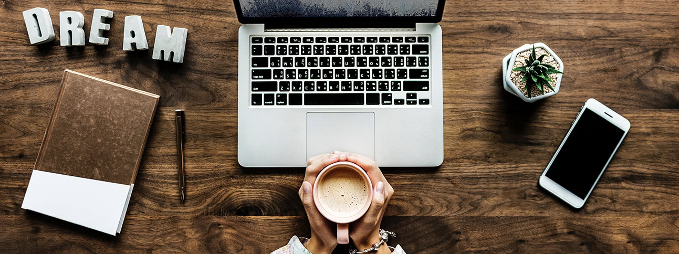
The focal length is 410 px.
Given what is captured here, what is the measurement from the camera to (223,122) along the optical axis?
0.88 meters

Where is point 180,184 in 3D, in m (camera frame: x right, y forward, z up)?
(-0.34, 0.87, -0.12)

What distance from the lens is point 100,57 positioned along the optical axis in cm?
89

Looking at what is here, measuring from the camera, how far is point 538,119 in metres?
0.88

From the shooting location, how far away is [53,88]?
89cm

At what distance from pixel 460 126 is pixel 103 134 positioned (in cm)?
76

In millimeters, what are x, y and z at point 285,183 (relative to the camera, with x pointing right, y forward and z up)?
(-116, 880, -122)

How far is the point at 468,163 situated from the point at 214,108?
555mm

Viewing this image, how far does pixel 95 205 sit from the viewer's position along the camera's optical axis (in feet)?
2.85

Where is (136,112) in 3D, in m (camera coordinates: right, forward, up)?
(-0.43, 0.87, 0.03)

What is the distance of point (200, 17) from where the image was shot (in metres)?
0.89

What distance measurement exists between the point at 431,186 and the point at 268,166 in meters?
0.35

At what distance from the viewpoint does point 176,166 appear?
88 centimetres

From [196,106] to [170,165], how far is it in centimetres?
14

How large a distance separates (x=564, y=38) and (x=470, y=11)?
213 mm

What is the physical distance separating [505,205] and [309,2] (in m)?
0.59

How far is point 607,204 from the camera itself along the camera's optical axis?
879mm

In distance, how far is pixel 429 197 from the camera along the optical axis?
0.88 m
